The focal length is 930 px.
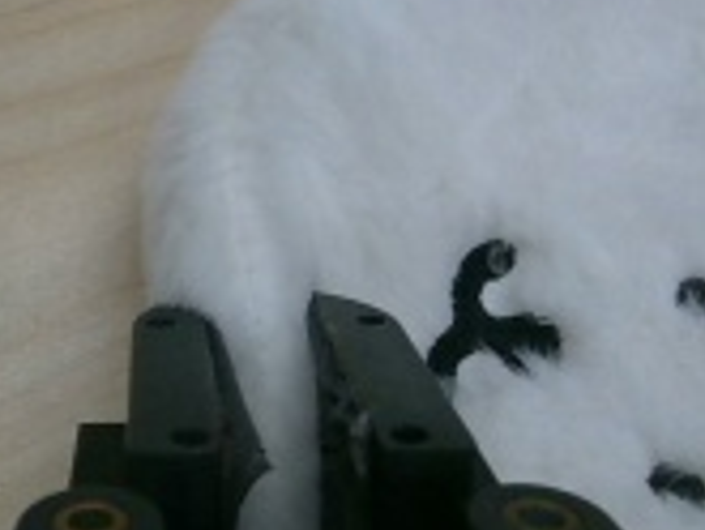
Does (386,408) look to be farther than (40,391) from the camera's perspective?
No

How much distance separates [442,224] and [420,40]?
2.7 cm

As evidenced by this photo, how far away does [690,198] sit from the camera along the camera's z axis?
0.142m

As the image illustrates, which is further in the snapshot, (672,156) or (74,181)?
(672,156)

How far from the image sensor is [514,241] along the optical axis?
0.419ft

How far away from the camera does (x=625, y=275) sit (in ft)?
0.432

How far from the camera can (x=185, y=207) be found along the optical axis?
10.3 cm

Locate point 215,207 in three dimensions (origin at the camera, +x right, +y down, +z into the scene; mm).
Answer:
(-15, -6, 102)

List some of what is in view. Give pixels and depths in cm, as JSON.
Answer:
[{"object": "plush", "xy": [643, 117], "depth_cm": 14.5}]

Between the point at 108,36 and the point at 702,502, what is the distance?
0.329ft

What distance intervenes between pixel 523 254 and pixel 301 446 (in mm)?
48

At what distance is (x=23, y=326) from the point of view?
115mm

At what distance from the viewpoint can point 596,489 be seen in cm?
11.6

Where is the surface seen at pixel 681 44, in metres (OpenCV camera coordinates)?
(0.048, -0.033, 0.151)

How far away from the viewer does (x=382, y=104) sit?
125 millimetres

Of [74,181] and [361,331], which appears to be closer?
[361,331]

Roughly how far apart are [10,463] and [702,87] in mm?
114

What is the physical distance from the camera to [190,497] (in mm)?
73
